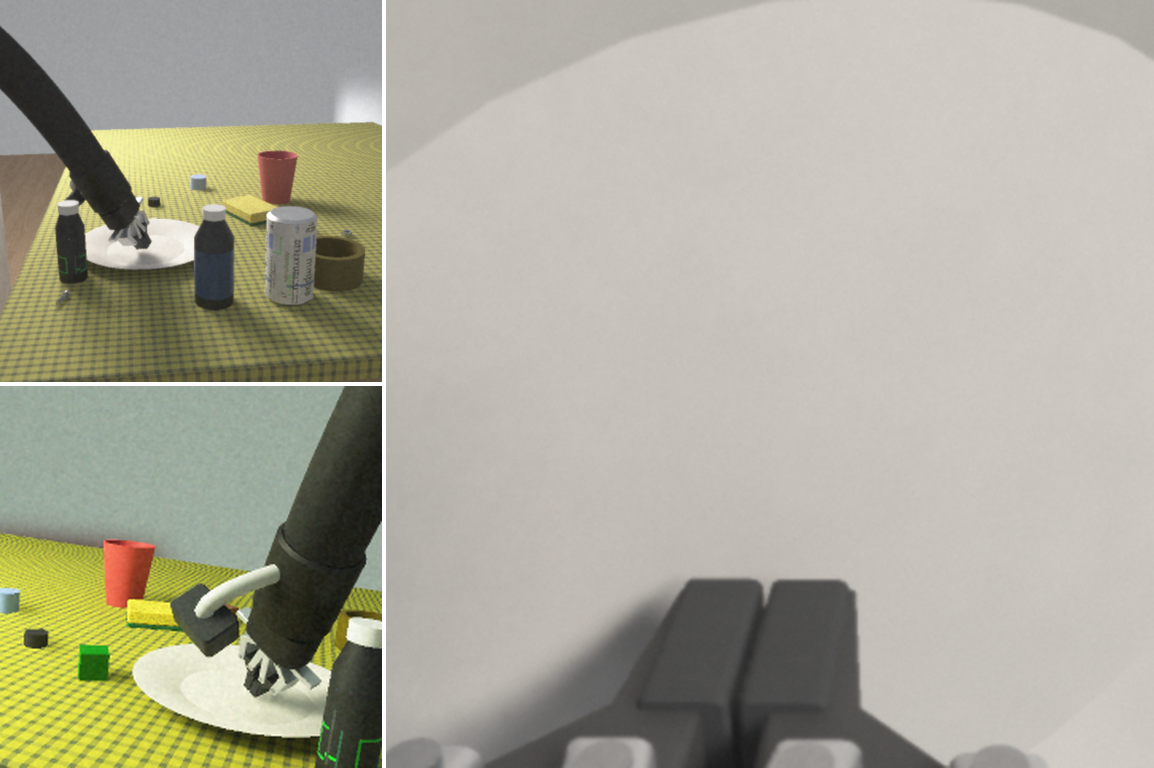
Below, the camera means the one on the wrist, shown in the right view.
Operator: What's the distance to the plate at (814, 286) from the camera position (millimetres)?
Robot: Approx. 104mm.
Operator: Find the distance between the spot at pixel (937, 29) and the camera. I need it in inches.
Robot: Approx. 4in.
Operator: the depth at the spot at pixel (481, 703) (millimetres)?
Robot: Approx. 122mm.
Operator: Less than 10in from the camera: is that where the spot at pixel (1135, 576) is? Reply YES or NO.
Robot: YES.
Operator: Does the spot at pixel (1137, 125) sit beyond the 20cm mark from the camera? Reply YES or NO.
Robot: NO.
